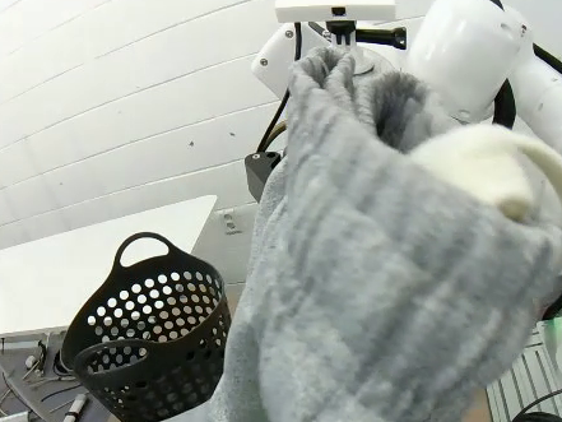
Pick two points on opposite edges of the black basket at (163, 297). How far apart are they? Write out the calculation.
True size ≈ 23.7 cm
Opposite edges: (109, 410), (203, 261)
Apparent size = √((203 - 109)² + (410 - 261)²) = 176 px
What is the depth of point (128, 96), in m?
1.663
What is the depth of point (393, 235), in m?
0.063
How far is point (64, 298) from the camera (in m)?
1.175
